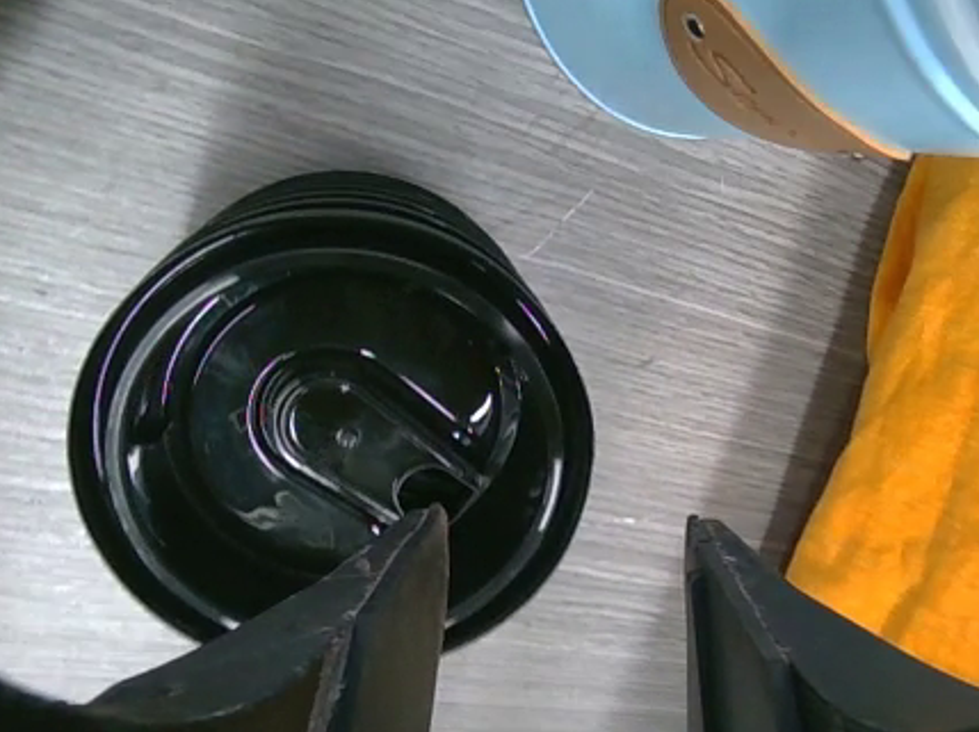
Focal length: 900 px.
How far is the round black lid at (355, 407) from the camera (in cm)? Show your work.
True span ≈ 9.1 cm
Endpoints: (76, 400), (590, 414)
Span in pixels = √((590 - 76)² + (414 - 400)²) = 514 px
Depth = focal length · true span / span in pixels = 900 · 9.1 / 514 = 15.9 cm
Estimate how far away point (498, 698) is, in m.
0.293
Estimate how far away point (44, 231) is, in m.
0.206
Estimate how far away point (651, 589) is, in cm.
30.1
